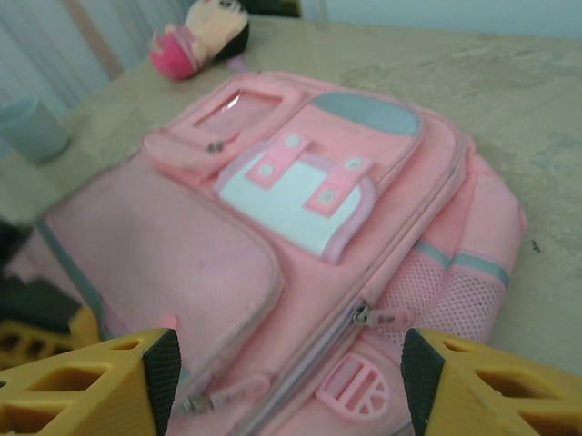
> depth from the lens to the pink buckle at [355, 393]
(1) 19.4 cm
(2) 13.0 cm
1
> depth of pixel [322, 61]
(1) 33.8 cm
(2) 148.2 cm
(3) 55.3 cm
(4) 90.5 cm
3
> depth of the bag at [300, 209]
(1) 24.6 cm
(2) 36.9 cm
1
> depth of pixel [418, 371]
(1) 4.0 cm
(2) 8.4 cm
2
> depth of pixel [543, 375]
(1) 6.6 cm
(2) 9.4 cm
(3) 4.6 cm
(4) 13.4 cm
1
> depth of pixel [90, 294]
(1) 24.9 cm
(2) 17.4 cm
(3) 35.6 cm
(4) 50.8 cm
1
